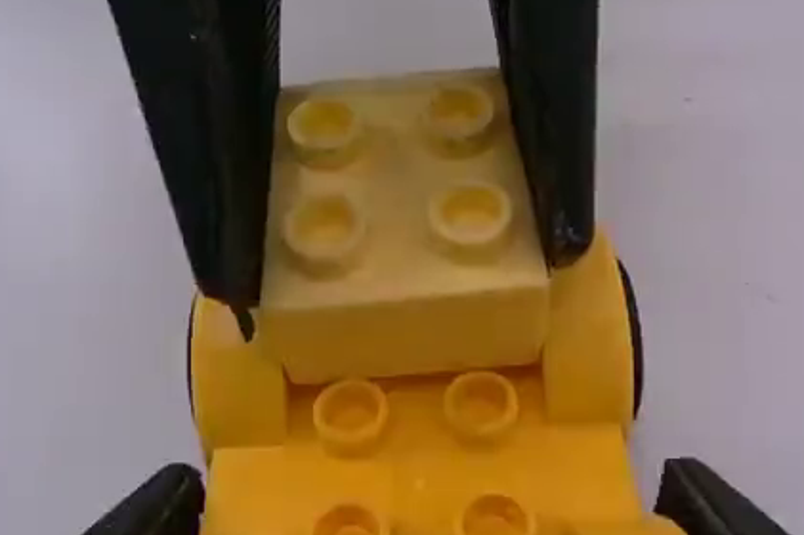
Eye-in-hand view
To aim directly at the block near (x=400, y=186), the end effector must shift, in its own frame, up.
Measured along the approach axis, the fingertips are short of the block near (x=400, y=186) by 16 millimetres.
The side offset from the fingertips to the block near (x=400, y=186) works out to 5 millimetres left.
